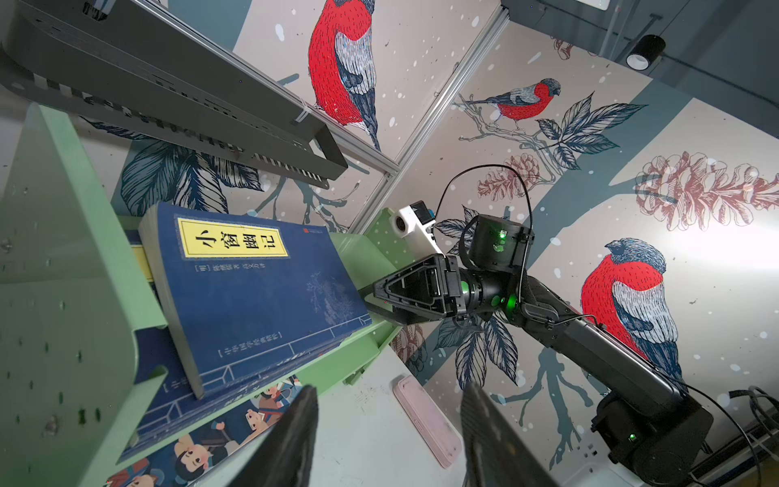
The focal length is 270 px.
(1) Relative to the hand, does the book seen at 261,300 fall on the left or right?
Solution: left
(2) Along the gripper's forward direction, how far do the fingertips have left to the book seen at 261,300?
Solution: 12.3 cm
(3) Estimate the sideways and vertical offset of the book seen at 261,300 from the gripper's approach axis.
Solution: left: 10.4 cm; down: 5.9 cm
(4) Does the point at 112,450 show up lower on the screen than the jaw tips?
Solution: yes
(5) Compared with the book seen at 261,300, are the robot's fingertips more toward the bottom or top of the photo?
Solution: bottom
